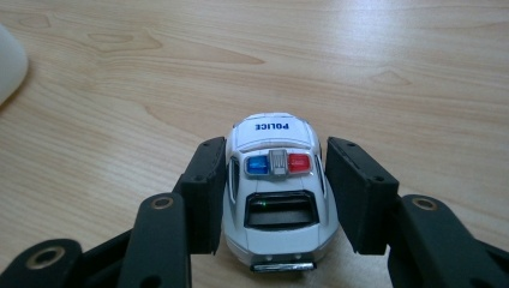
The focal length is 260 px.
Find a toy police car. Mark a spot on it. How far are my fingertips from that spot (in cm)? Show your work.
Where the fingertips would meet: pixel (274, 158), depth ~ 11.2 cm
Toy police car: pixel (275, 185), depth ~ 8.4 cm
Ahead = object depth - fingertip depth = 8.4 - 11.2 = -2.8 cm
Right of the fingertips ~ -0.2 cm
Down from the fingertips ~ 0.7 cm
Straight-line distance = sqrt(ahead**2 + right**2 + down**2) = sqrt((-2.8)**2 + (-0.2)**2 + 0.7**2) = 2.9 cm
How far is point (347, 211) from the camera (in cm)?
7.9
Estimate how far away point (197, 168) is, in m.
0.075
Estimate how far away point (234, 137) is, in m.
0.094
